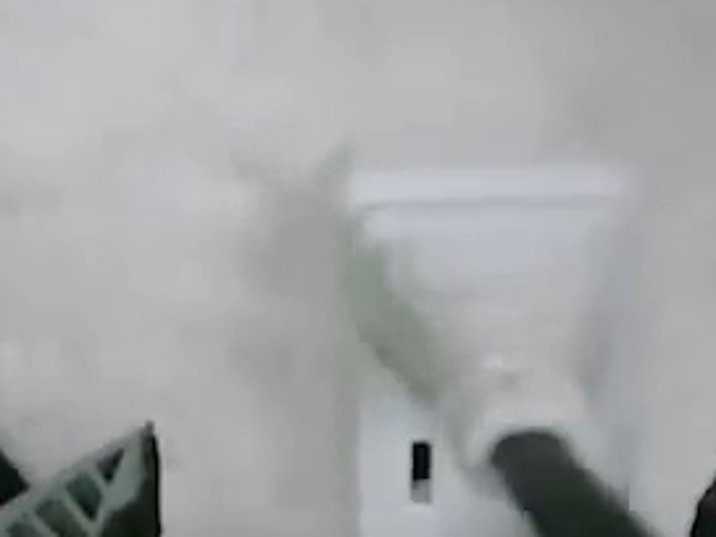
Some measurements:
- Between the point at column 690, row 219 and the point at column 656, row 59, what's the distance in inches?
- 0.7 inches
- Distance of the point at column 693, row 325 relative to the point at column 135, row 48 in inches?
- 2.9 inches
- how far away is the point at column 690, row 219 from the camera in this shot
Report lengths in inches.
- 5.5 inches
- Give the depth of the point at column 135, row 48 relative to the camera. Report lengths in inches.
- 5.6 inches
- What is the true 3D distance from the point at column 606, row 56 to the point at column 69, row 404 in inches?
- 3.1 inches
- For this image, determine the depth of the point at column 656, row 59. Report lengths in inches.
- 5.4 inches
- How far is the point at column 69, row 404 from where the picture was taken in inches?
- 6.1 inches
